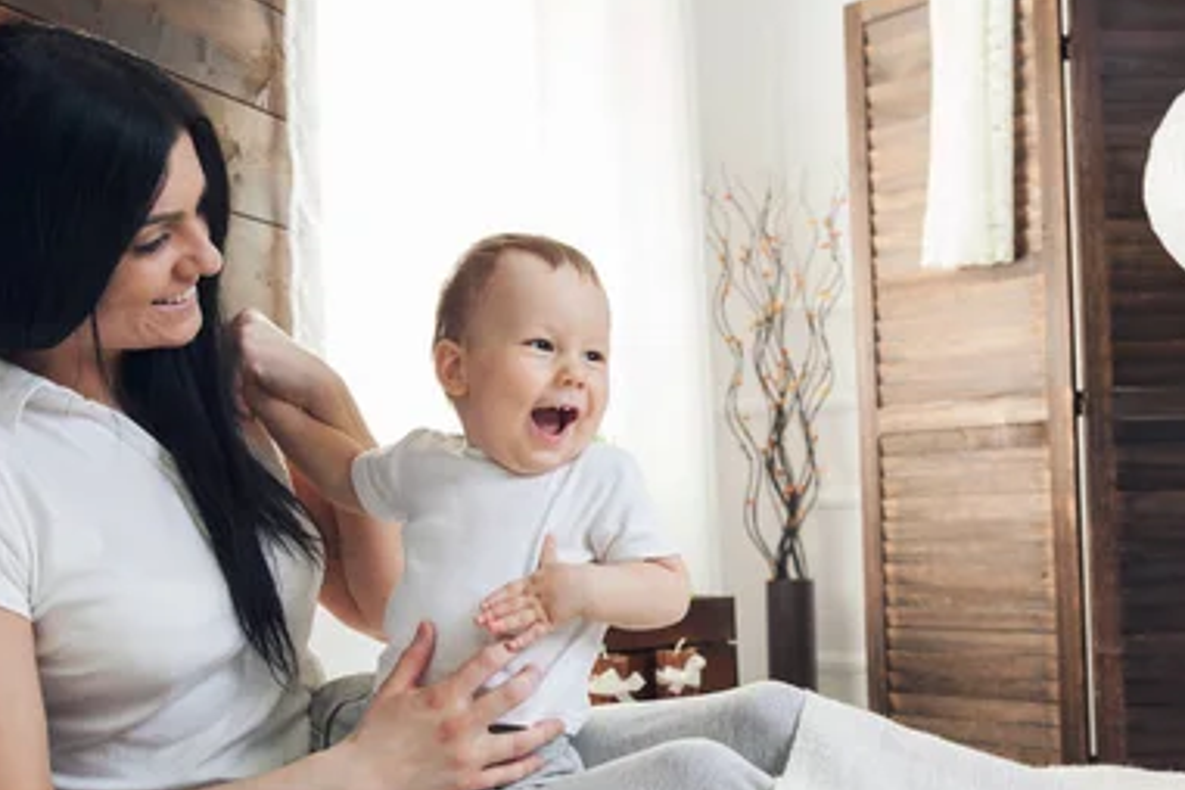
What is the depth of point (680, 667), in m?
3.45
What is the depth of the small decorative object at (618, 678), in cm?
339.2
